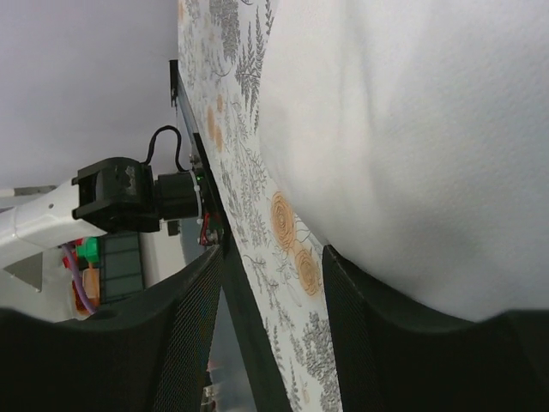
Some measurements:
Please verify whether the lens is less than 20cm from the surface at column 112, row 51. No.
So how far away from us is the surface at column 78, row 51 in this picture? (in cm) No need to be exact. 55cm.
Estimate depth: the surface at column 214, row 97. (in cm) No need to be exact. 36cm.
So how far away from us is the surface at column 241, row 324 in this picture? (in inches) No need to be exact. 15in.
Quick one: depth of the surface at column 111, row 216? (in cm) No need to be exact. 38cm.
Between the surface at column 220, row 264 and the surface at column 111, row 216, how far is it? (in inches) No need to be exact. 12in.
